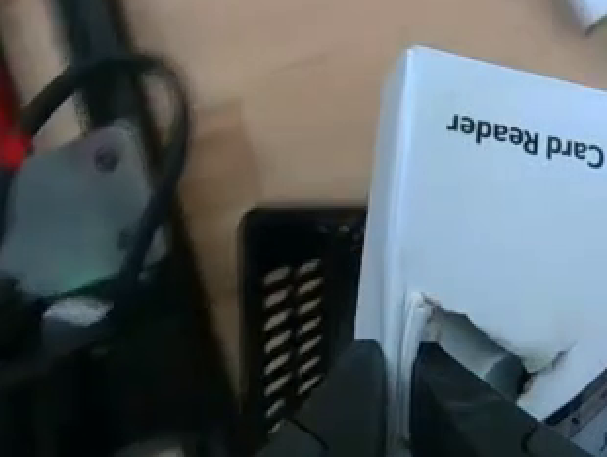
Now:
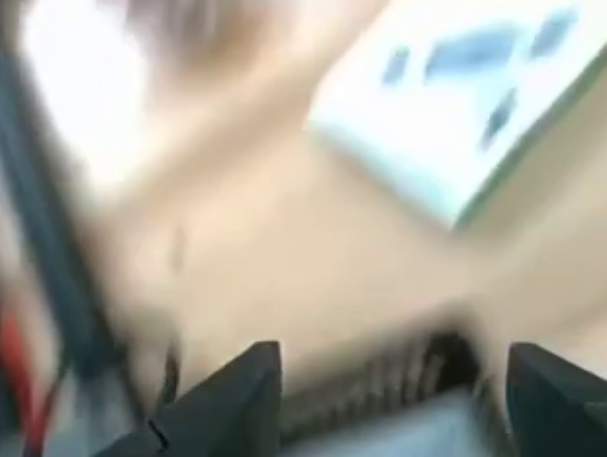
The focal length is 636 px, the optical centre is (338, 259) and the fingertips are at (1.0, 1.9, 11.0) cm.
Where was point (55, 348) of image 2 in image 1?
[59, 49]
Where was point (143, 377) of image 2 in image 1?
[155, 101]
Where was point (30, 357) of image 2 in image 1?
[18, 55]
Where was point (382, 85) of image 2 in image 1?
out of view
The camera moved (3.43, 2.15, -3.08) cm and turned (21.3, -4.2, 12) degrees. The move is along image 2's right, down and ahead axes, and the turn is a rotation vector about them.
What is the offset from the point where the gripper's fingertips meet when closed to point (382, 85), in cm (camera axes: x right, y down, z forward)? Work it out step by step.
Match in image 1: out of view, so can't triangulate
Depth ≈ 27.3 cm
Right of the camera = (x − centre x) × depth / focal length = (382 − 338) × 27.3 / 636 = 1.9 cm
Down from the camera = (y − centre y) × depth / focal length = (85 − 259) × 27.3 / 636 = -7.5 cm
From the fingertips = (right, down, depth) − fingertips = (1.9, -7.5, 27.3) − (1.0, 1.9, 11.0) = (0.9, -9.4, 16.3) cm
Is that point where the fingertips would close? no
